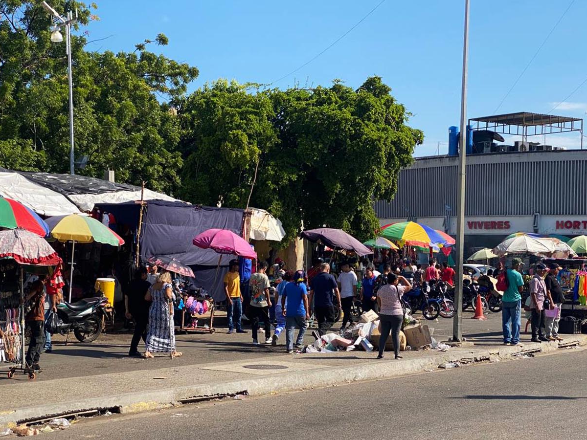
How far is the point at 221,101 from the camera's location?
30.3 meters

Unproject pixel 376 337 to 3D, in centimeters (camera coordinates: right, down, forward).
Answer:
(172, 242, 1626)

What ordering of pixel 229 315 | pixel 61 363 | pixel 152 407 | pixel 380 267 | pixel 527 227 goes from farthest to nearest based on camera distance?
pixel 527 227, pixel 380 267, pixel 229 315, pixel 61 363, pixel 152 407

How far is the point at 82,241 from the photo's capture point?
55.0ft

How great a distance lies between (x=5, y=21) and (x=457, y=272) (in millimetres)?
24479

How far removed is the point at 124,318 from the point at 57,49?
19.0m

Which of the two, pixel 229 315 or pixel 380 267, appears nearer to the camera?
pixel 229 315

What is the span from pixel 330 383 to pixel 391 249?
69.6 feet

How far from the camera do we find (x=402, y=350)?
16081 mm

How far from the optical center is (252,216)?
2257 centimetres

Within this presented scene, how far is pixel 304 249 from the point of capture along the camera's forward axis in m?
33.6

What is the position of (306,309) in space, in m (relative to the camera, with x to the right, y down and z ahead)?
(0.25, 1.76, 15.40)

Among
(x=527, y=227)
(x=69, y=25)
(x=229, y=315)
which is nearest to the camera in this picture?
(x=229, y=315)

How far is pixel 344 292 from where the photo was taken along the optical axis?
19.6 meters

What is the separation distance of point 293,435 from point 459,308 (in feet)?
32.5

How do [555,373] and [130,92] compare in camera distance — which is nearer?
[555,373]

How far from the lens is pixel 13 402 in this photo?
9.54m

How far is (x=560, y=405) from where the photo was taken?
10161 millimetres

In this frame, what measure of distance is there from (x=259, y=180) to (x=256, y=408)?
1904 centimetres

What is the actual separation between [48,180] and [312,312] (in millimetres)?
8199

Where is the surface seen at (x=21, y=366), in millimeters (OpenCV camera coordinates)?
(-4227, 2286, 12208)

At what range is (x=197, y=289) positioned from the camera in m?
19.8

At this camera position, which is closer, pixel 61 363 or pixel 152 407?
pixel 152 407
